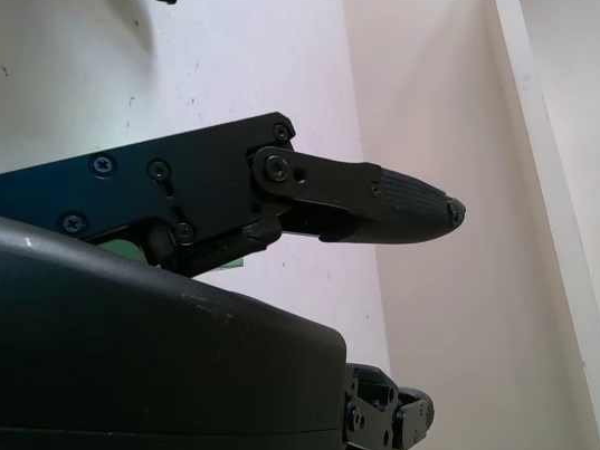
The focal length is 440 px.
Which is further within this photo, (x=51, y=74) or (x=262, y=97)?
(x=262, y=97)

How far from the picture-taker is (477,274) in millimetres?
574

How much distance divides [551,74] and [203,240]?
2.450 ft

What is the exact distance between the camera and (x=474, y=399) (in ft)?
1.787

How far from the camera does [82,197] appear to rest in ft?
0.236

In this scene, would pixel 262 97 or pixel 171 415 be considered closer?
pixel 171 415

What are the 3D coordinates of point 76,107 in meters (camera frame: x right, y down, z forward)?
(-0.101, -0.053, 0.200)

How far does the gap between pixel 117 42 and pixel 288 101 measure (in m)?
0.227

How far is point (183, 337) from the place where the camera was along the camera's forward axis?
0.210 ft

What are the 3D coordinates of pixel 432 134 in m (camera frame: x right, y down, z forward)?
(0.196, -0.134, 0.643)

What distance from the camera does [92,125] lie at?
0.680 ft

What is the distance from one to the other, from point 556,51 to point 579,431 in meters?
0.540

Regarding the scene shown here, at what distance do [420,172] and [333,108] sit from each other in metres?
0.168

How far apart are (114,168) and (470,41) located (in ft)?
2.266

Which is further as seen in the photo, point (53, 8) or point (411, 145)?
point (411, 145)

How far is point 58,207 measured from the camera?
70 millimetres

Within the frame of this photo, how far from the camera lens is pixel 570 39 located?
661 millimetres

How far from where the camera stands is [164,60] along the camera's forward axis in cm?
26.6

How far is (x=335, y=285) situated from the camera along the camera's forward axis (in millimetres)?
457

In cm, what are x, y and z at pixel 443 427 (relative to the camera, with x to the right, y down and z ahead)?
(18.2, 25.7, 55.1)

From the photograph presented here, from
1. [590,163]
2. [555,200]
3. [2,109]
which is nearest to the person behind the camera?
[2,109]

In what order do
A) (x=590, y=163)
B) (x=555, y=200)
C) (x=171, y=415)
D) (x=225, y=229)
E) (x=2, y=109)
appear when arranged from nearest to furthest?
(x=171, y=415) < (x=225, y=229) < (x=2, y=109) < (x=555, y=200) < (x=590, y=163)

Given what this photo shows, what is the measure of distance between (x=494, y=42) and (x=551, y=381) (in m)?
0.459
